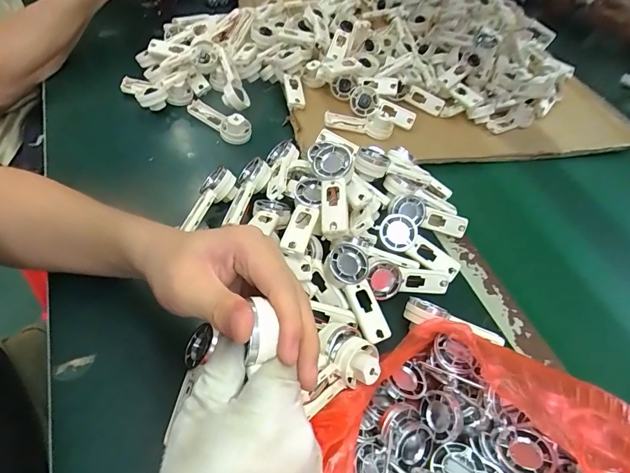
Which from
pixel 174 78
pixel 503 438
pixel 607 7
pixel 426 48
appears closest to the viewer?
pixel 503 438

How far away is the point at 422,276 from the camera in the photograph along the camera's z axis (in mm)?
404

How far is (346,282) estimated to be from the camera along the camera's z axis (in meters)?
0.366

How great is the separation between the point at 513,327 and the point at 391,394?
166 mm

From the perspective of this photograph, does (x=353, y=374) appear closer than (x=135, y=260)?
No

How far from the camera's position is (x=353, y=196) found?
413mm

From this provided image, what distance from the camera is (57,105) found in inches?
23.97

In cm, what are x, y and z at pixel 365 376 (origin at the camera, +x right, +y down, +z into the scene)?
(4.0, 11.1, 31.6)

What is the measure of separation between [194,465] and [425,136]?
0.535 meters

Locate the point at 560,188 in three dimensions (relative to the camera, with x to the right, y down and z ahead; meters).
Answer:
(0.373, -0.073, 0.605)

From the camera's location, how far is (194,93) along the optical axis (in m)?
0.574

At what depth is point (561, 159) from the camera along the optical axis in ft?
1.964

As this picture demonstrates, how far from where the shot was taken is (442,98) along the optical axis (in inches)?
24.05

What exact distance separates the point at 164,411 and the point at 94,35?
62.4 centimetres

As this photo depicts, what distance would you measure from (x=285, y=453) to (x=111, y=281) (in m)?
0.273

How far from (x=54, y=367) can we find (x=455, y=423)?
32.5 cm

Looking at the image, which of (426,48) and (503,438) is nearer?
(503,438)

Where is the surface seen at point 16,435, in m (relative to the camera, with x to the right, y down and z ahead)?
(-0.290, 0.194, 0.387)

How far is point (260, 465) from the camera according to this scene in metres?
0.191

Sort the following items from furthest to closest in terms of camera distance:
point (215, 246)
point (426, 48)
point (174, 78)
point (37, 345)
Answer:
point (426, 48)
point (174, 78)
point (37, 345)
point (215, 246)

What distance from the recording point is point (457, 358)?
345 mm

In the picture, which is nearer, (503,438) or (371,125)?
(503,438)

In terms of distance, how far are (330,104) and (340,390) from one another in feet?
1.376
